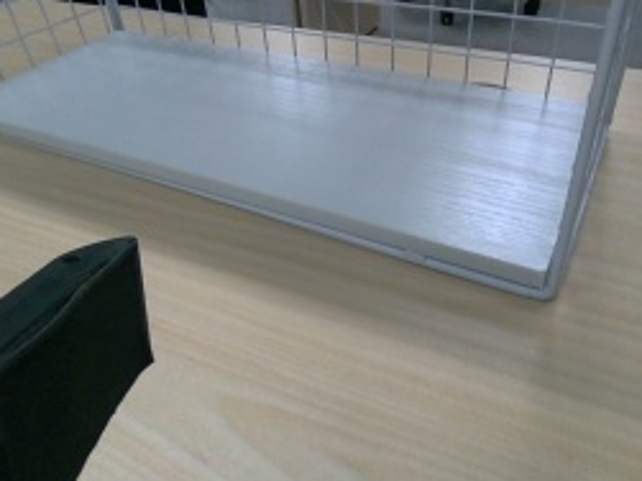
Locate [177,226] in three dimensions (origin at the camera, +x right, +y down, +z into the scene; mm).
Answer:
(-71, -7, 280)

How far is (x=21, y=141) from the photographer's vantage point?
35.8 cm

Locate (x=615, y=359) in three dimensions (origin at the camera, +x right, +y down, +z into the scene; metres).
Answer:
(0.107, 0.043, 0.197)

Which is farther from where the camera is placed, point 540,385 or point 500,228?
point 500,228

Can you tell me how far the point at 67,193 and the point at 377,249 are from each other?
17.8cm

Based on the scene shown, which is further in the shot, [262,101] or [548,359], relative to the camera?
[262,101]

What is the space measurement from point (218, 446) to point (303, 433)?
2.8 centimetres

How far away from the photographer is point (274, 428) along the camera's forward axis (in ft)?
0.626

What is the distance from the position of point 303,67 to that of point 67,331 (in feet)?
1.093

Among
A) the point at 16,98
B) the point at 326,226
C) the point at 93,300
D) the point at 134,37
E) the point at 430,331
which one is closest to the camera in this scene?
the point at 93,300

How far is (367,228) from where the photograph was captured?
248 millimetres

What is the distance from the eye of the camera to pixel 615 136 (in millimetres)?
308

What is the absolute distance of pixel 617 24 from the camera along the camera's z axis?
147 millimetres

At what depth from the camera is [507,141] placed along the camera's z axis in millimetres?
290

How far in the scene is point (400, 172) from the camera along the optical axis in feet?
0.906

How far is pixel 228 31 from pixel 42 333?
1.513 ft

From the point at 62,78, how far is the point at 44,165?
0.326ft

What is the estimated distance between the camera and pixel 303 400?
19.8 centimetres

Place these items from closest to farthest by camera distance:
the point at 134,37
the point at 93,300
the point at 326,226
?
the point at 93,300
the point at 326,226
the point at 134,37

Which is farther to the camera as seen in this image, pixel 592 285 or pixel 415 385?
pixel 592 285

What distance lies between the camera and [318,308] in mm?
230

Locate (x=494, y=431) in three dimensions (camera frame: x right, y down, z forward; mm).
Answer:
(57, 63, 182)

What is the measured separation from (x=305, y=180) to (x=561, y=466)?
6.58 inches
